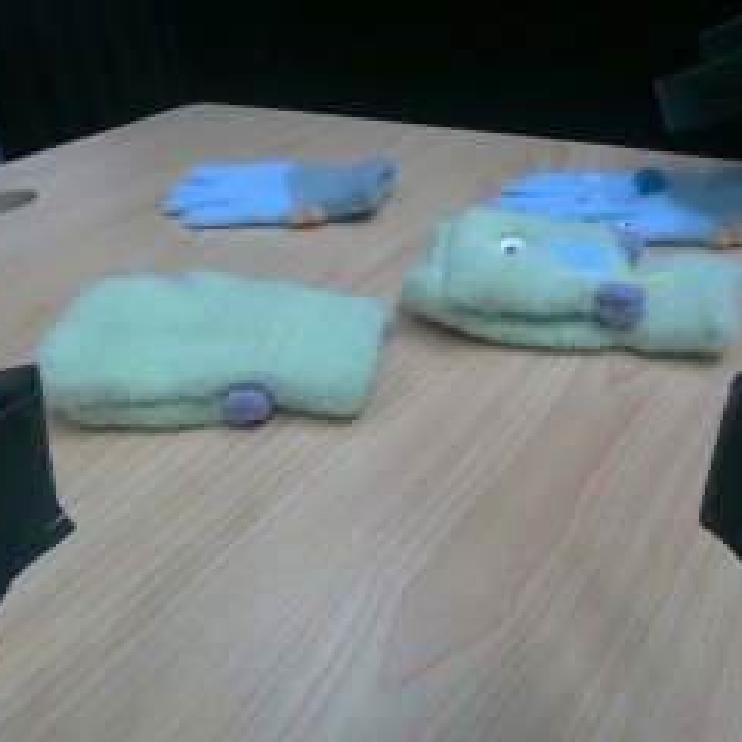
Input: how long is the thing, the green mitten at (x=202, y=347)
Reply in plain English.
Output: In real life, the green mitten at (x=202, y=347) is about 11.0 cm long.
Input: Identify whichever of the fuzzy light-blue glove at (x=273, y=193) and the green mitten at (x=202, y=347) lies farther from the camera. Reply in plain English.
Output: Looking at the fuzzy light-blue glove at (x=273, y=193) and the green mitten at (x=202, y=347), the one further back is the fuzzy light-blue glove.
